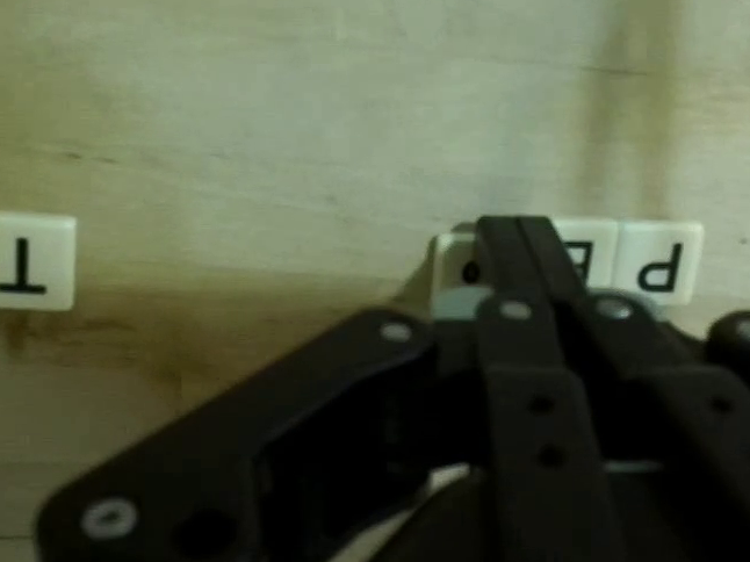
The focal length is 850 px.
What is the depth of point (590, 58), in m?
0.166
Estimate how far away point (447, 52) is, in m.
0.162
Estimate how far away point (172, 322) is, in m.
0.172
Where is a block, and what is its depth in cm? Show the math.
Pixel: (21, 244)
Opposite edges: (20, 308), (23, 213)
Size in pixels = sqrt((23 - 20)^2 + (308 - 213)^2) = 95 px
Real size: about 1.8 cm
Distance = focal length * real size / size in pixels = 850 * 1.8 / 95 = 16.1 cm
